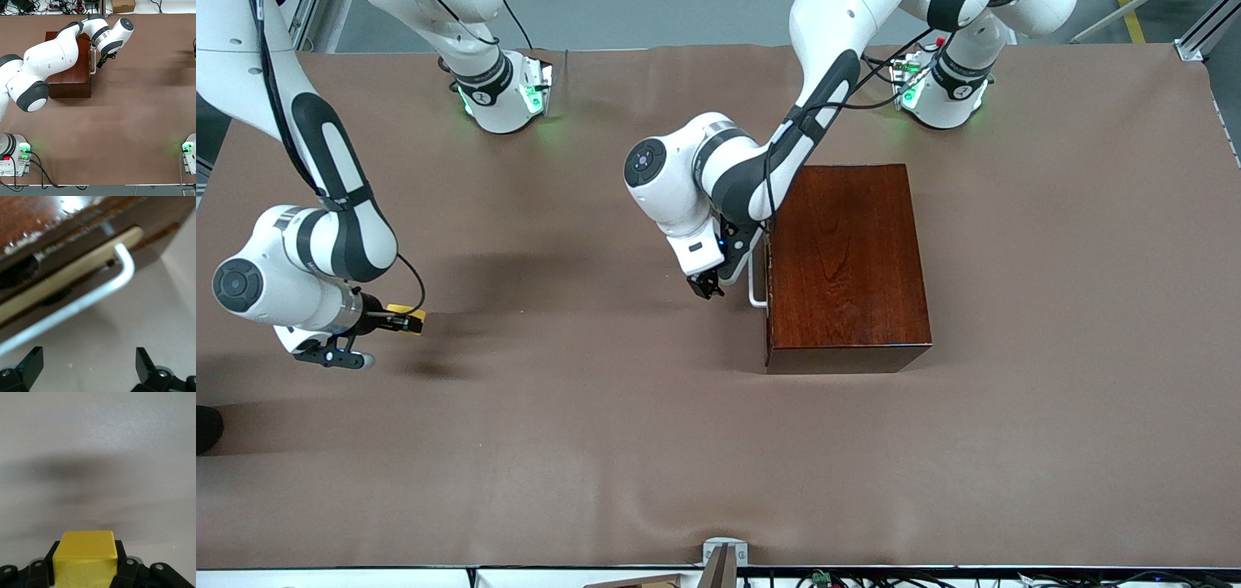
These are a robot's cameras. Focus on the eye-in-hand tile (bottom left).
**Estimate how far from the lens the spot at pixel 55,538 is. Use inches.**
8.4 inches

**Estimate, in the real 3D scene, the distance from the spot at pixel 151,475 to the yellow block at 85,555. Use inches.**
4.9 inches

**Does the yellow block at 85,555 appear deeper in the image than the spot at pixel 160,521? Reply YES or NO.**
NO

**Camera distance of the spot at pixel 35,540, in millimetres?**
213 millimetres

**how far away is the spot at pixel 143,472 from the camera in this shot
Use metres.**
0.190 metres

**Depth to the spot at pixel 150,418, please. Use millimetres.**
175 millimetres

